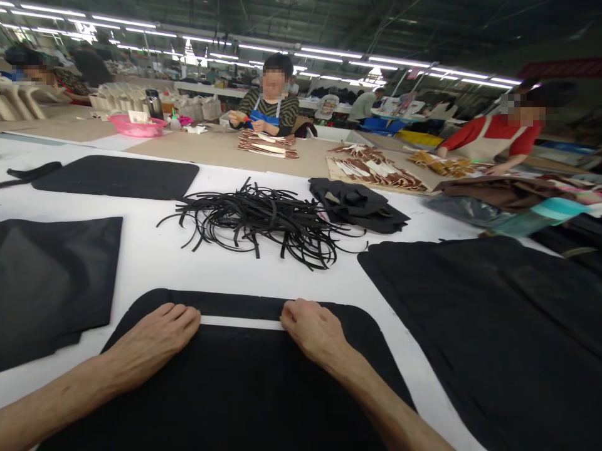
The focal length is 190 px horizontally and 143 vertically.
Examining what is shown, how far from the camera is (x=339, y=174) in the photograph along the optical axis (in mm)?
1010

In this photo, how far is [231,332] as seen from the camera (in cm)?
31.0

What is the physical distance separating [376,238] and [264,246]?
34.9cm

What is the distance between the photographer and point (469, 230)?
86.3cm

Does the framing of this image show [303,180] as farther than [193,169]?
Yes

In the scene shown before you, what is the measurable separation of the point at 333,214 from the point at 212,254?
1.336 feet

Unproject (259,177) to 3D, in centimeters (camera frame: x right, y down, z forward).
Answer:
(-16.9, -26.1, 76.3)

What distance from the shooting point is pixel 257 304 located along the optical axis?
1.142ft

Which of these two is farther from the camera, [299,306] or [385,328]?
[385,328]

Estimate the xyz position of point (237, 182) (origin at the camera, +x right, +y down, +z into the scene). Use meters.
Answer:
(-0.237, -0.217, 0.686)

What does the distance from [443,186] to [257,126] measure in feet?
3.26

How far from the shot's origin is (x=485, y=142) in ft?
5.78

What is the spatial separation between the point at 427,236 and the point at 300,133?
169.2 centimetres

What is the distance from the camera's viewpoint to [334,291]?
17.18 inches

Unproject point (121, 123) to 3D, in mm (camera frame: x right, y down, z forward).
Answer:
(-885, -684, 750)

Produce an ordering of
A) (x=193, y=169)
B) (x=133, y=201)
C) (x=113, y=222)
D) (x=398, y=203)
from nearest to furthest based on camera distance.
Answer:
(x=113, y=222) < (x=133, y=201) < (x=193, y=169) < (x=398, y=203)

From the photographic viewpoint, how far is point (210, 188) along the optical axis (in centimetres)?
60.7

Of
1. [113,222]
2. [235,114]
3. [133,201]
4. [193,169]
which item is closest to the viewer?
[113,222]

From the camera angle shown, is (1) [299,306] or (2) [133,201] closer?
(1) [299,306]

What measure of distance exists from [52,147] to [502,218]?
1.70m

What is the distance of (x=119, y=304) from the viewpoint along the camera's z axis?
0.885ft

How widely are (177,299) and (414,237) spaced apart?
70.3cm

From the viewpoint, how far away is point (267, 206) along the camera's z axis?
0.50m
